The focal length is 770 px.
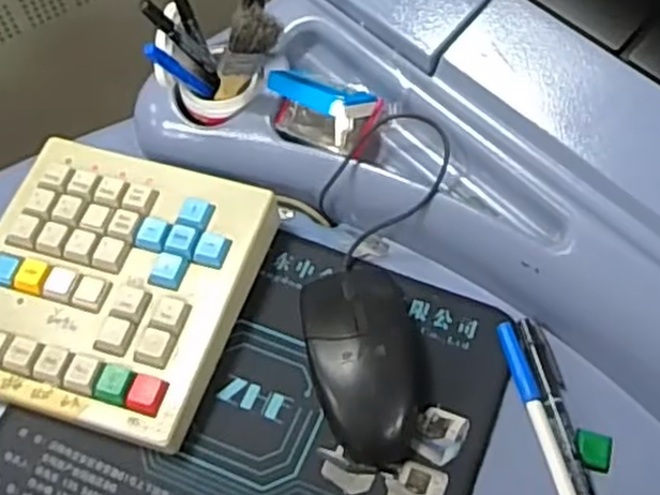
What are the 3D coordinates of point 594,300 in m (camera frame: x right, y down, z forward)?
(0.150, 0.030, 0.429)

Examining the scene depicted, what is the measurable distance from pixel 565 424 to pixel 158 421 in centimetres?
22.2

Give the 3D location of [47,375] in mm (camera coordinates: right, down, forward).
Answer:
(-153, 69, 442)

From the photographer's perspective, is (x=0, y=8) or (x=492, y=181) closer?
(x=492, y=181)

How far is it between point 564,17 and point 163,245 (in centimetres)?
28.0

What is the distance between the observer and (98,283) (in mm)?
465

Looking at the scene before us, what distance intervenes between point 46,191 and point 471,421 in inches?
11.60

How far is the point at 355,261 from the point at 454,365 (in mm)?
91

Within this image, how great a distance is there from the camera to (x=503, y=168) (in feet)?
1.464

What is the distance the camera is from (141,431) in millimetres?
427

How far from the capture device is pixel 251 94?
50.7cm

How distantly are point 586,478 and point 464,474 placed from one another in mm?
65

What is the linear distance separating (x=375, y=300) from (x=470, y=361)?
67 millimetres

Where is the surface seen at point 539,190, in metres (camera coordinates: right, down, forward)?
(0.122, -0.033, 0.437)

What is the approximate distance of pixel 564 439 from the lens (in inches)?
16.58

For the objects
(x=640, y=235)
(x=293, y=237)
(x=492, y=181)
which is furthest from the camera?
(x=293, y=237)

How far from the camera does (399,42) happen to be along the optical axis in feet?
1.593

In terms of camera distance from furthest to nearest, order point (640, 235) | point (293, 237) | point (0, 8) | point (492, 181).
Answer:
point (0, 8), point (293, 237), point (492, 181), point (640, 235)

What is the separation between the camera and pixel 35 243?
0.480m

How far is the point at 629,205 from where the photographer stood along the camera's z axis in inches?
16.39

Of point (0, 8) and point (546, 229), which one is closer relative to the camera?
point (546, 229)

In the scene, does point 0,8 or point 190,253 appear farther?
point 0,8

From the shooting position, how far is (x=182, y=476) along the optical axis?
0.433 m
